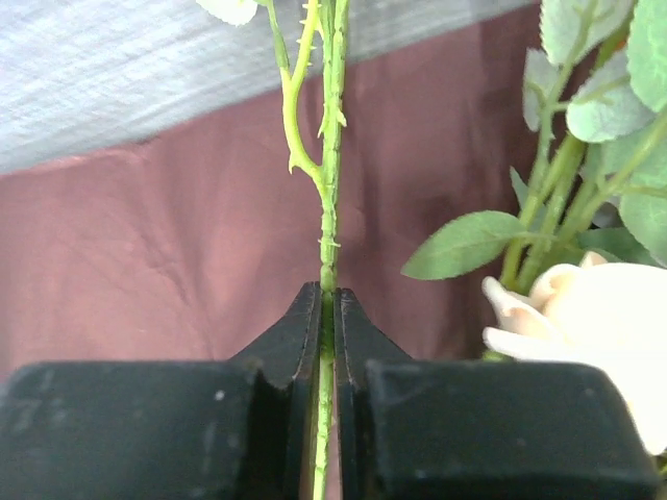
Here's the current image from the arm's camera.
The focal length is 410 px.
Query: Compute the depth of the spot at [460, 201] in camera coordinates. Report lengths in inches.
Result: about 5 inches
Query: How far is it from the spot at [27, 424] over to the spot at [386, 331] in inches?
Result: about 5 inches
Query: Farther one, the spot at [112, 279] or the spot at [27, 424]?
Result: the spot at [112, 279]
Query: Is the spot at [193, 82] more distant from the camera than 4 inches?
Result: yes
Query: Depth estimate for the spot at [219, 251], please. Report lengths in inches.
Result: about 7 inches
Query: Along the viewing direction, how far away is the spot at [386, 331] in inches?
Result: about 6 inches
